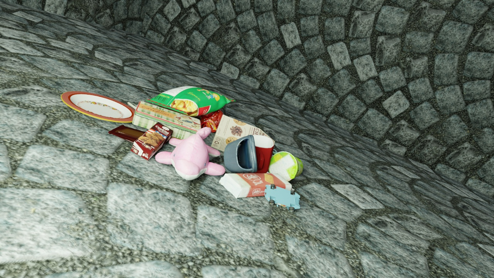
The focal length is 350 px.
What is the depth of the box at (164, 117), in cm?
108.7
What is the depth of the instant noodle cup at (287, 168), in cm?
117.4
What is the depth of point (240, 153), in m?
0.951
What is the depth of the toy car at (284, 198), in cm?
95.8
